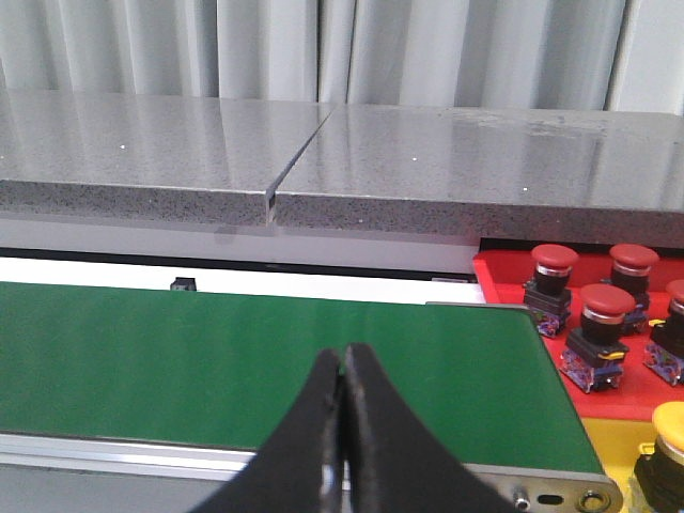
> What's the distance to the surface at [181, 22] from the camera position?
1.044 m
> Camera distance of the surface at [82, 44]?
1.082 m
> For my depth test, please say which of the surface at [114, 262] and the surface at [634, 268] is the farther object.
The surface at [114, 262]
> How far is the surface at [217, 42] from me, looking through this camera?
1.049 m
> what depth is the surface at [261, 328] at
0.346 m
> Where along the depth axis is the surface at [108, 226], counting from the camera?
0.576 m
> Straight-line distance, the surface at [217, 42] to the surface at [634, 268]?
0.892 m
> What's the length of the vector from the surface at [108, 226] to the surface at [82, 44]?
0.697 m
